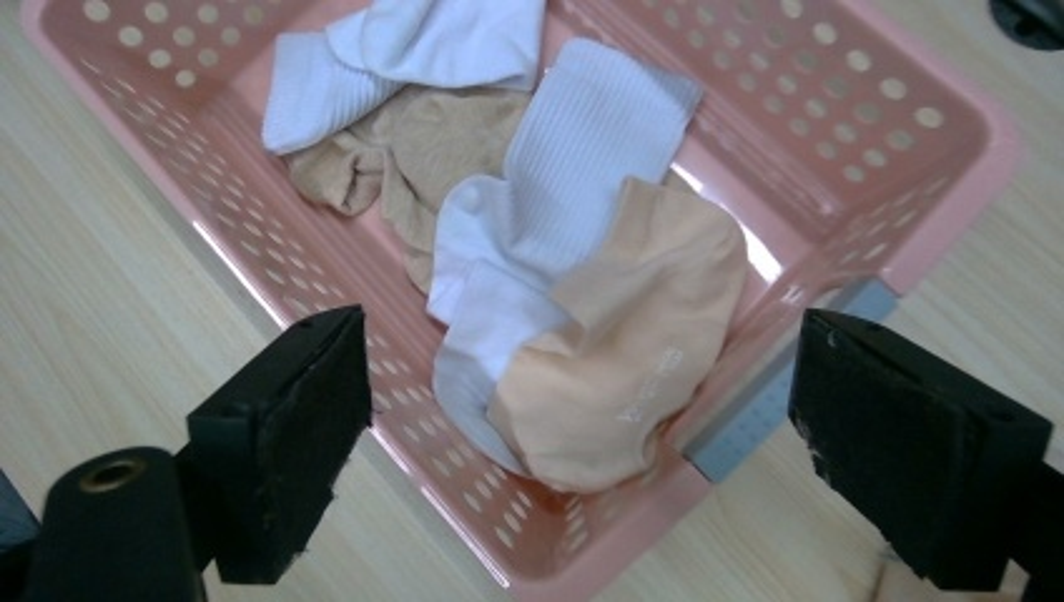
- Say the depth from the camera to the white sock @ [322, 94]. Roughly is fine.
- Depth: 26 cm.
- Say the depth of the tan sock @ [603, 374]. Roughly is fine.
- Depth: 22 cm.
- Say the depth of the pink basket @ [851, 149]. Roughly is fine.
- Depth: 22 cm.
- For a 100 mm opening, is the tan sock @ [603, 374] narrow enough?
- yes
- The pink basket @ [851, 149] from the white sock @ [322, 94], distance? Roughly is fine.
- The distance is about 23 cm.
